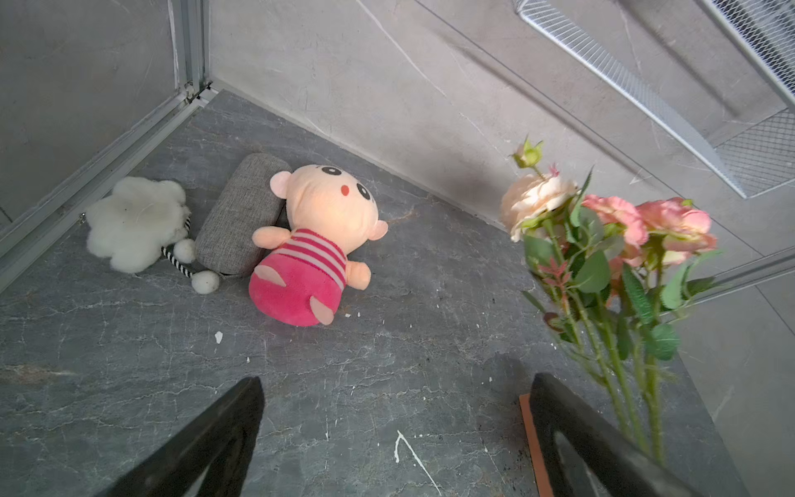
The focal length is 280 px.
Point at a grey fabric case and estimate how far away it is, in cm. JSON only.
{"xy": [242, 215], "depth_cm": 30.0}
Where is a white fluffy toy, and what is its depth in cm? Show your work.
Location: (136, 223)
Edge pixels: (146, 267), (170, 181)
Apparent size = √((170 - 146)² + (267 - 181)²) = 89 px
Actual size ≈ 8.6 cm
Distance = focal length × actual size / apparent size = 280 × 8.6 / 89 = 27.1 cm
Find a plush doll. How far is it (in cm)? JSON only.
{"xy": [317, 242], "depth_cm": 28.7}
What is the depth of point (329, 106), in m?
0.472
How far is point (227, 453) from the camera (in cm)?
7.7
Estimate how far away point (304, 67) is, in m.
0.435
